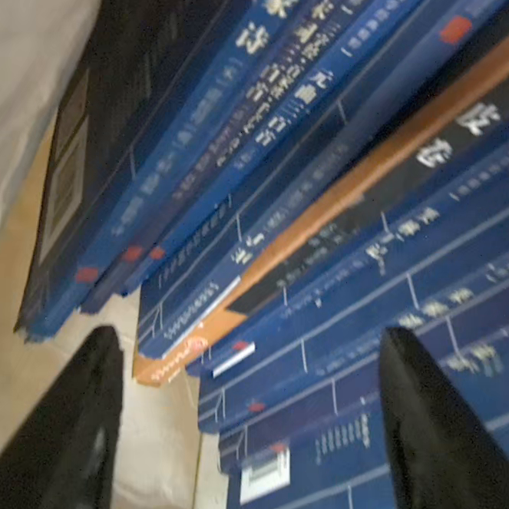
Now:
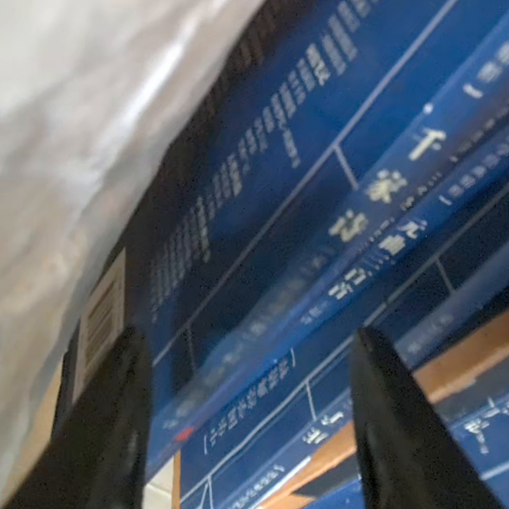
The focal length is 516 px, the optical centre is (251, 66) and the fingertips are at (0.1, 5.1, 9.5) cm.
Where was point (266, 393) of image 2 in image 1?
[207, 232]
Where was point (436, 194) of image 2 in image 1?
[338, 44]
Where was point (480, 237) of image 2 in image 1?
[369, 78]
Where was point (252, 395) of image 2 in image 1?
[198, 236]
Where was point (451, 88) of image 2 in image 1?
out of view
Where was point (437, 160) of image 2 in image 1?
out of view
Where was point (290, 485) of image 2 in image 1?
[224, 302]
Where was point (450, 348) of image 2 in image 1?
[346, 173]
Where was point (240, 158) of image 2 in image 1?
[178, 12]
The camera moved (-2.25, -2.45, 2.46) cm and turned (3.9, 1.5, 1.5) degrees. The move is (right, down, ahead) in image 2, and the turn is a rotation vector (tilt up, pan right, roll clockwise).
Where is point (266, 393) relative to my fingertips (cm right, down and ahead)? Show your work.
Same point in image 1: (207, 232)
Lens distortion: small
With the camera's turn undone = (207, 232) rotated by (-3.9, -1.5, -1.5) degrees = (197, 273)
Shift in y = 273 - 393 = -120 px
Pixels from centre = 273 - 66 = 207 px
Depth = (focal length * move down - pixels from centre * move ahead) / shift = (516 * (-2.45) - 207 * 2.46) / (-120) = (-1264.2 - 509.22) / (-120) = -1773.42 / (-120) = 14.8 cm
Right of the camera: about 0.4 cm
Down from the camera: about 8.8 cm
From the fingertips = (right, down, depth) - fingertips = (0.4, 8.8, 14.8) - (0.1, 5.1, 9.5) = (0.3, 3.7, 5.3) cm
Would the fingertips close on that exact spot? no
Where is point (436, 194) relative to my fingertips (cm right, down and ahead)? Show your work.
Same point in image 1: (338, 44)
Lens distortion: small, but non-square pixels can throw off triangulation
Depth by eye: about 12.2 cm
Right of the camera: about 4.4 cm
Down from the camera: about 2.8 cm
From the fingertips = (right, down, depth) - fingertips = (4.4, 2.8, 12.2) - (0.1, 5.1, 9.5) = (4.3, -2.3, 2.7) cm
Would the fingertips close on that exact spot? no
